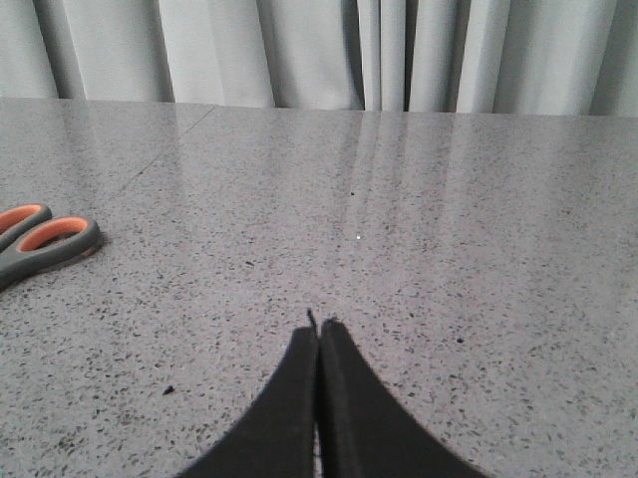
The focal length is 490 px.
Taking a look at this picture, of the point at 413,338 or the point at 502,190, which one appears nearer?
the point at 413,338

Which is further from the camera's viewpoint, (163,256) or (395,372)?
(163,256)

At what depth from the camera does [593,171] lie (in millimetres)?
428

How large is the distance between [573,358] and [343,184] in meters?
0.224

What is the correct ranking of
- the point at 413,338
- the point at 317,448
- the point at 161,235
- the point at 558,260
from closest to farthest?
the point at 317,448
the point at 413,338
the point at 558,260
the point at 161,235

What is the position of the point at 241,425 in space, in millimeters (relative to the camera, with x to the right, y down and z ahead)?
(-12, 30, 74)

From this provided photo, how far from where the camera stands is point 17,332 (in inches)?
9.30

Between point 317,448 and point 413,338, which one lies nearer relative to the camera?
point 317,448

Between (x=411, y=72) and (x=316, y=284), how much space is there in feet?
1.413

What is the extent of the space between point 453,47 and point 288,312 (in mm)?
479

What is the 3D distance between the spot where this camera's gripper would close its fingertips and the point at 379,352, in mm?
113

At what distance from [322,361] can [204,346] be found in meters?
0.148

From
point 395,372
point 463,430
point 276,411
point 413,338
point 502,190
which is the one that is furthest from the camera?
point 502,190

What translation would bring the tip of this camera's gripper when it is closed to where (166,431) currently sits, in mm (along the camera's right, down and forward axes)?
(-60, 45, 69)

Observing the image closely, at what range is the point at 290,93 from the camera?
0.653 m

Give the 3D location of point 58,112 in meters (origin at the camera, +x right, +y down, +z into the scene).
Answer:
(-0.312, -0.138, 0.581)

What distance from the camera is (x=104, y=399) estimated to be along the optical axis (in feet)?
0.655

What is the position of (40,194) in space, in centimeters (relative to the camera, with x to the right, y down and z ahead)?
(-21.6, -2.6, 37.7)

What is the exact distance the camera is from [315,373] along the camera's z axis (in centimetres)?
8.9

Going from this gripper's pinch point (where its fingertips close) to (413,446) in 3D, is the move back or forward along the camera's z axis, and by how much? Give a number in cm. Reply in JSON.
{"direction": "back", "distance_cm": 5.0}

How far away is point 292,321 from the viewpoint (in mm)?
244

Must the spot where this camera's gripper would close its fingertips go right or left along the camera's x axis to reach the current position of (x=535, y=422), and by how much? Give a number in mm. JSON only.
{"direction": "right", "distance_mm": 82}

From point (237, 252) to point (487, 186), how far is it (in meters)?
0.215

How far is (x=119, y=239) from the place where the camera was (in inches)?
12.46

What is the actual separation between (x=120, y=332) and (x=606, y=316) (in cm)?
24.1

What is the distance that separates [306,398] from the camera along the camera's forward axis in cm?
8.1

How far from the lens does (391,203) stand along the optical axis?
1.205 feet
